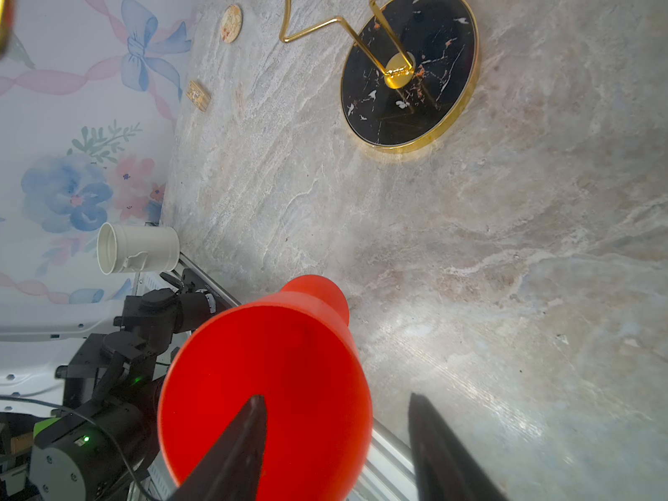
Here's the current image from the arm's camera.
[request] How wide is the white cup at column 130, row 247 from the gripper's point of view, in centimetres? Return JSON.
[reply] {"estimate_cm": 8.2}
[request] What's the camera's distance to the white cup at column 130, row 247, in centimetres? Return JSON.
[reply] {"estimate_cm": 52.0}
